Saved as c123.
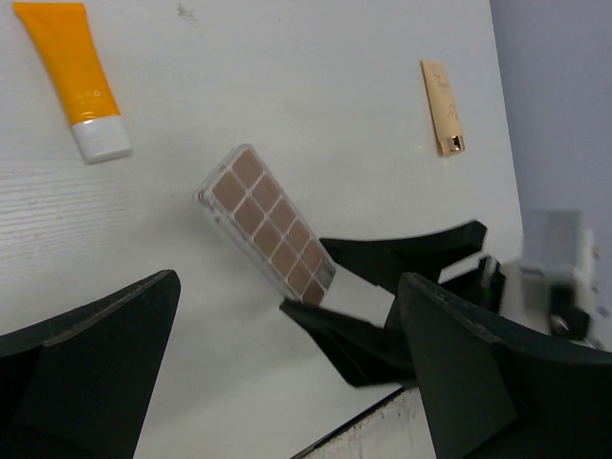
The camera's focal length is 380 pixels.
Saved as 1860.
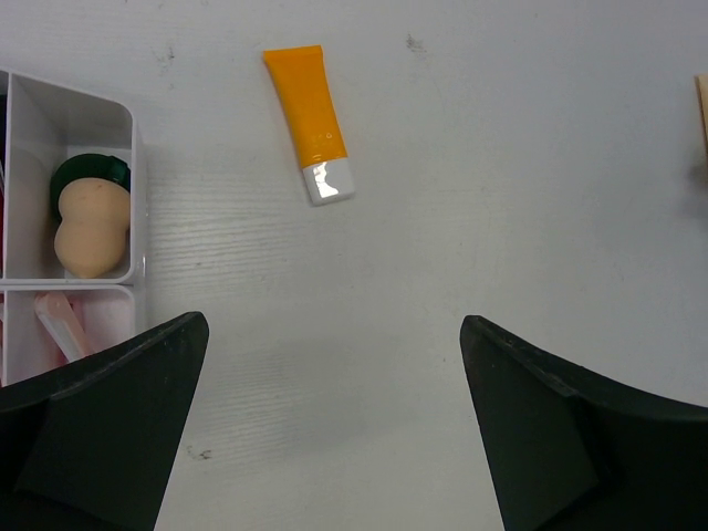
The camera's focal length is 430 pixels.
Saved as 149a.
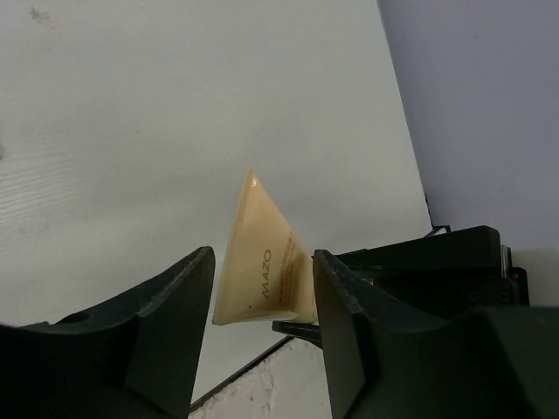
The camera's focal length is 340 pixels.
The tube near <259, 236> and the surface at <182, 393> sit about 2.2 in from each other.
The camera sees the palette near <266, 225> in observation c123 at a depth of 8.3 in.
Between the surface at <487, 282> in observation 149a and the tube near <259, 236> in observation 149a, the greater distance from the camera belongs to the surface at <487, 282> in observation 149a.
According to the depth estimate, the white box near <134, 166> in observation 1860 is 8.6 in from the camera.
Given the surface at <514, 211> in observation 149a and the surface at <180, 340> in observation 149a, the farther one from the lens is the surface at <514, 211> in observation 149a.
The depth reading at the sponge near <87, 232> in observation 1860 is 8.6 in.
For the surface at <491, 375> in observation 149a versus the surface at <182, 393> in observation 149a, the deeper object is the surface at <182, 393> in observation 149a.
